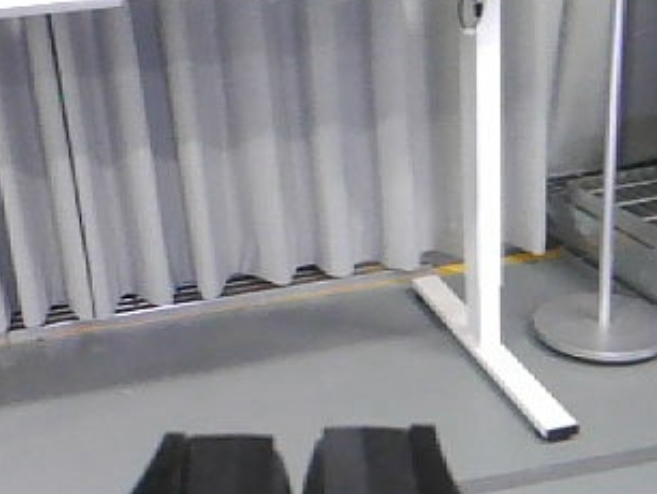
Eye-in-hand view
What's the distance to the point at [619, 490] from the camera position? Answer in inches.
About 66.7 inches.
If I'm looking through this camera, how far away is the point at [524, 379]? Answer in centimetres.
Estimated at 198.2 centimetres.
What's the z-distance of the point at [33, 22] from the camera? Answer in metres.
2.029 metres, roughly.
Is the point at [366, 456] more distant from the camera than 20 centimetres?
no
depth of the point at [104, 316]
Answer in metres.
It's 2.285 metres away.
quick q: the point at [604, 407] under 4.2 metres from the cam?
yes
